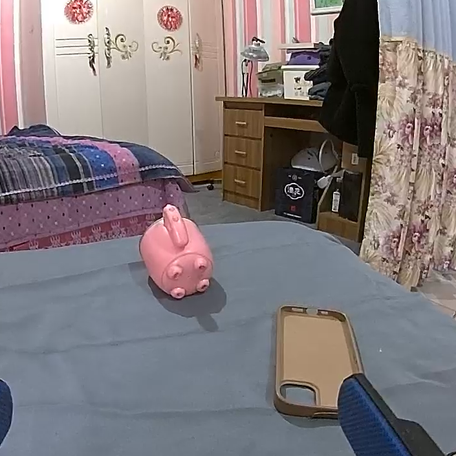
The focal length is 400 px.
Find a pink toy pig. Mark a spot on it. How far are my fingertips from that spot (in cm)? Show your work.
Where the fingertips would meet: at (171, 373), depth ≈ 13.1 cm
Pink toy pig: at (176, 257), depth ≈ 42.5 cm
Forward = object depth - fingertip depth = 42.5 - 13.1 = 29.4 cm
Right of the fingertips ≈ 0.5 cm
Down from the fingertips ≈ -4.6 cm
Total distance = √(forward² + right² + down²) = √(29.4² + 0.5² + (-4.6)²) = 29.8 cm
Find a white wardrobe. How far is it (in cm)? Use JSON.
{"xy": [128, 45], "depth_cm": 257.5}
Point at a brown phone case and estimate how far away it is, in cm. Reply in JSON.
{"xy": [317, 359], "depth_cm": 33.1}
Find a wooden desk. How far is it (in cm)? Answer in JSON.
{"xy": [270, 142], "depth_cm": 238.9}
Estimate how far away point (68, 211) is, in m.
1.265
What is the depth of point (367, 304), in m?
0.418
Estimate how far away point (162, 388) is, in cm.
31.0
